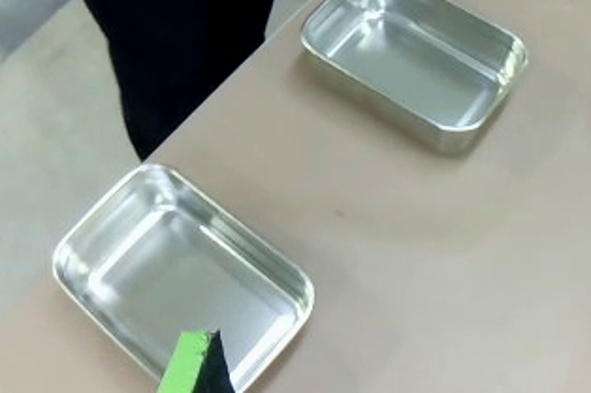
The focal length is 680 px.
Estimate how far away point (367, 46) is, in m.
0.64
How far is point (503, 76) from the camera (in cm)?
60.6
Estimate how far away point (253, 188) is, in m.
0.58
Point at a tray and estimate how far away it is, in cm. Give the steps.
Location: (160, 264)
Edge pixels: (125, 349), (236, 219)
Apparent size = √((236 − 125)² + (349 − 219)²) = 171 px
Physical size ≈ 12.9 cm
Distance = focal length × physical size / apparent size = 680 × 12.9 / 171 = 51.3 cm
